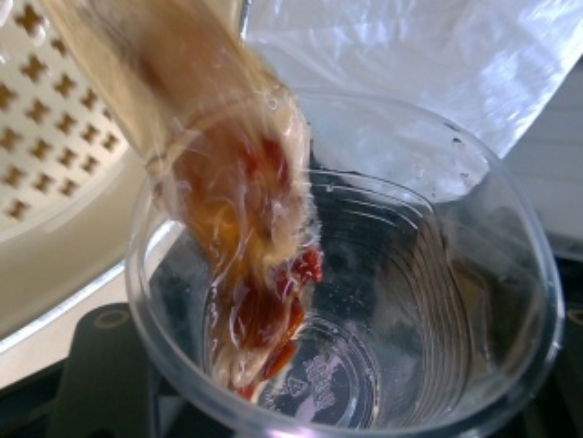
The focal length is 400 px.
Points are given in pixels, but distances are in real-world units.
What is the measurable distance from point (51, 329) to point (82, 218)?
0.109 meters

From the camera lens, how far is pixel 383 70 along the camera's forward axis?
0.194 m

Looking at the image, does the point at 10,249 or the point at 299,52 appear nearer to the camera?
the point at 299,52

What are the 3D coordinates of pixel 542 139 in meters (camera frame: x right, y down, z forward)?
(0.206, -0.065, 0.326)

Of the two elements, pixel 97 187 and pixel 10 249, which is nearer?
pixel 10 249

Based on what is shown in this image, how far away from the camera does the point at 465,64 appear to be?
0.568ft

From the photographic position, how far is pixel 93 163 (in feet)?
0.941

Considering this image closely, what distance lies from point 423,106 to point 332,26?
6.0 centimetres

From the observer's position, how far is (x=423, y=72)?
0.608ft

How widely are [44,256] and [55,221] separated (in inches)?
1.13

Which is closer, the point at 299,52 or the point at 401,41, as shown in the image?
the point at 401,41

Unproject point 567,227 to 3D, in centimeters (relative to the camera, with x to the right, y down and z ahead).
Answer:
(19.9, 0.6, 28.5)

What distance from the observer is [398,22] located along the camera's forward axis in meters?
0.182

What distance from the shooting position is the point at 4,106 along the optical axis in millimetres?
208

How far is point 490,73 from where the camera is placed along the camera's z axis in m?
0.171

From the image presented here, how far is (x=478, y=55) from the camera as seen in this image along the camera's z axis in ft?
0.554

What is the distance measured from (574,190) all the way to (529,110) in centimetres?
16.0

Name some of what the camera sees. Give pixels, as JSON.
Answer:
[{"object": "clear plastic cup", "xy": [357, 302]}]
